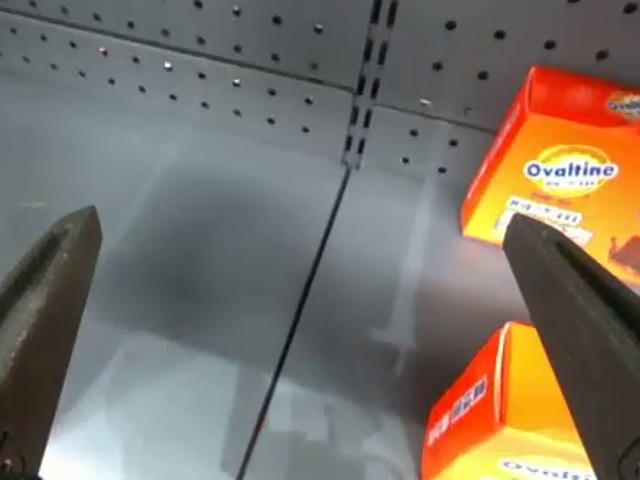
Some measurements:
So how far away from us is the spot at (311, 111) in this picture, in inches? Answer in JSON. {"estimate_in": 14.2}
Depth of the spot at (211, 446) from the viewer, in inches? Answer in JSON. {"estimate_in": 10.4}
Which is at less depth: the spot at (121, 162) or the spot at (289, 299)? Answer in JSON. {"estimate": "spot at (289, 299)"}
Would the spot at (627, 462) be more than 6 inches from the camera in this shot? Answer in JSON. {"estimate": false}
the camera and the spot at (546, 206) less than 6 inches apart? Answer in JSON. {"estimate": false}
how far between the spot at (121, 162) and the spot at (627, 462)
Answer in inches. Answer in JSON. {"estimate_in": 13.8}
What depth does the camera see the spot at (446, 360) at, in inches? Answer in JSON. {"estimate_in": 12.1}
